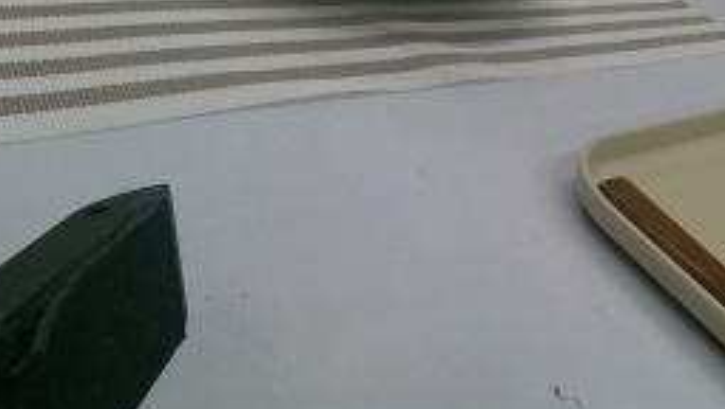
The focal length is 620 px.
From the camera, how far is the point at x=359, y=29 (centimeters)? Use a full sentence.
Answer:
Seen from the camera, the point at x=359, y=29 lies at a depth of 29.8 centimetres.
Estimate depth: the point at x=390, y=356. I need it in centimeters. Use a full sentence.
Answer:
Along the camera's viewing axis, the point at x=390, y=356 is 15.9 centimetres out.
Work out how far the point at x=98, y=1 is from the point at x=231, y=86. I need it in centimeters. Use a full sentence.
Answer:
A straight line from the point at x=98, y=1 to the point at x=231, y=86 would be 8.5 centimetres long.
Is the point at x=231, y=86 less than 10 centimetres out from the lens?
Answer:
No
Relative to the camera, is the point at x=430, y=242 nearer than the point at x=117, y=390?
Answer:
No
